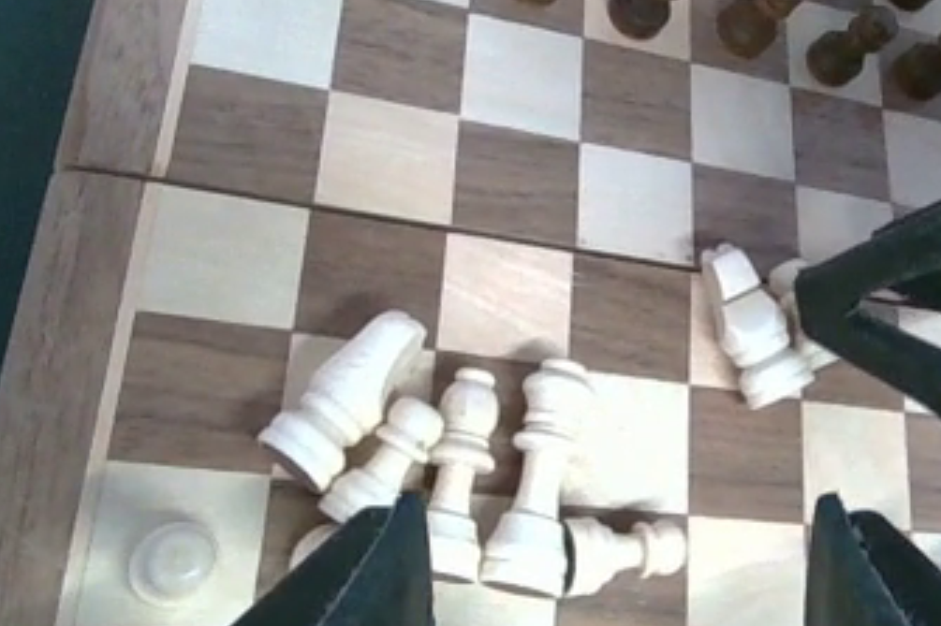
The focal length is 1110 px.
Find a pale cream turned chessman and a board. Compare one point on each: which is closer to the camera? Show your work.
Pale cream turned chessman: pixel (341, 402), depth ~ 21.4 cm
Board: pixel (316, 136), depth ~ 24.7 cm
Comparison: 21.4 < 24.7
Closer to the camera: pale cream turned chessman
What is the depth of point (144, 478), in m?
0.209
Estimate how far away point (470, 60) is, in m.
0.269
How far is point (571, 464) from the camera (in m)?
0.243
